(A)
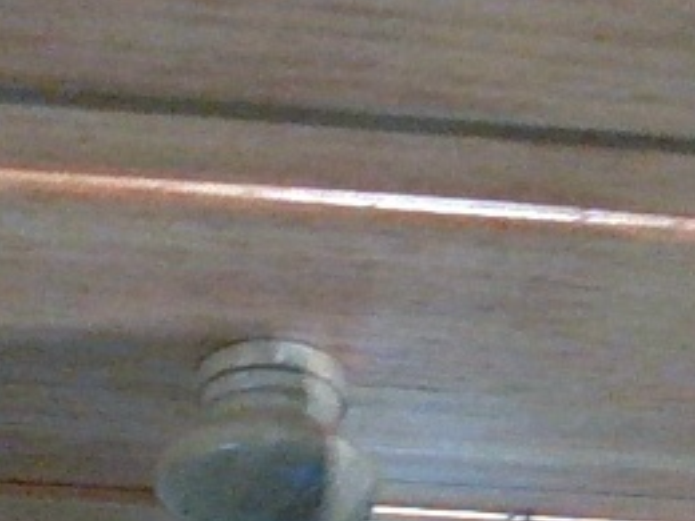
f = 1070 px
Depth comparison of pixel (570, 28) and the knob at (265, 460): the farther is the knob at (265, 460).
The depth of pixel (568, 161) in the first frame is 0.080 metres.
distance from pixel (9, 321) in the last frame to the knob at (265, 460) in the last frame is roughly 0.026 metres
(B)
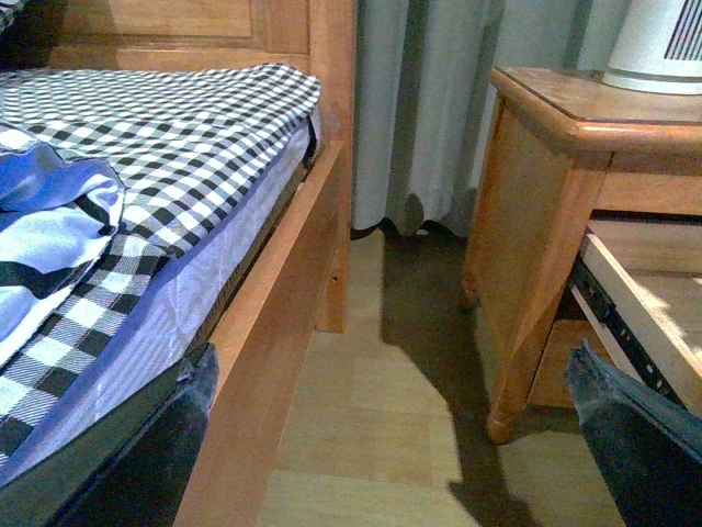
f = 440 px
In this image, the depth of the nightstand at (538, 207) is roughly 0.513 metres.
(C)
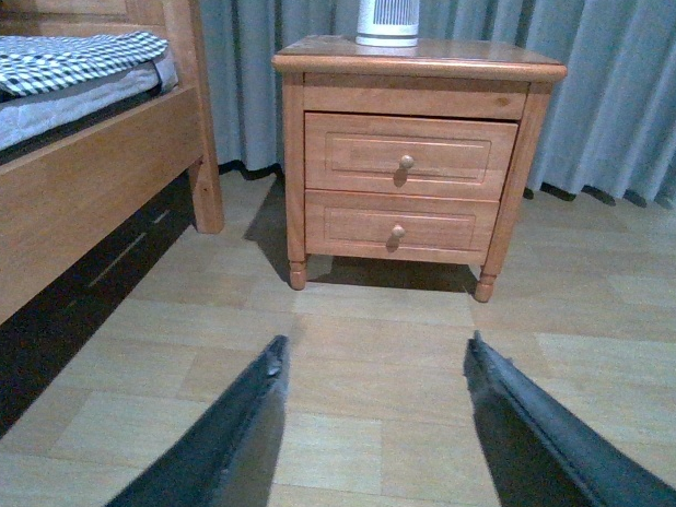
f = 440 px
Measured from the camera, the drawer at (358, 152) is 0.804 metres away.
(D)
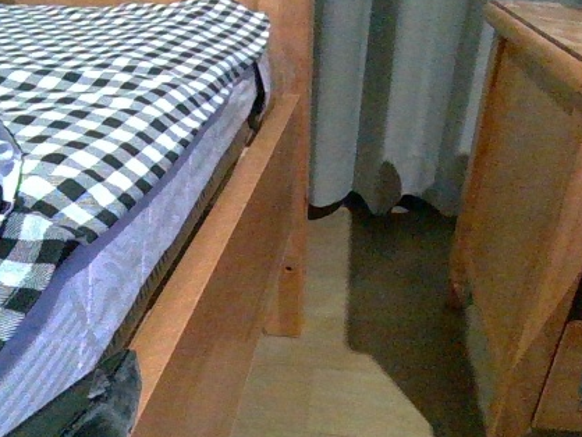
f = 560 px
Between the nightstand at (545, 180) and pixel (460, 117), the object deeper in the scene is pixel (460, 117).
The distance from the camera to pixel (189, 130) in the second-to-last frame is 0.938 metres.
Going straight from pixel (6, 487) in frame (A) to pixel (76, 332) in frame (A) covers 0.041 metres.
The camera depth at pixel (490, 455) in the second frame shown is 0.647 metres.
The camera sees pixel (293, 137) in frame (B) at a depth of 0.467 metres.
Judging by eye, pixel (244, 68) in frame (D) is 0.491 metres from the camera.
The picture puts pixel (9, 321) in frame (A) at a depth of 0.095 metres.
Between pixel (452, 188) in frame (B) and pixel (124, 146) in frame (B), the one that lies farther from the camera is pixel (452, 188) in frame (B).
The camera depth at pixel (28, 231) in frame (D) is 0.197 metres.
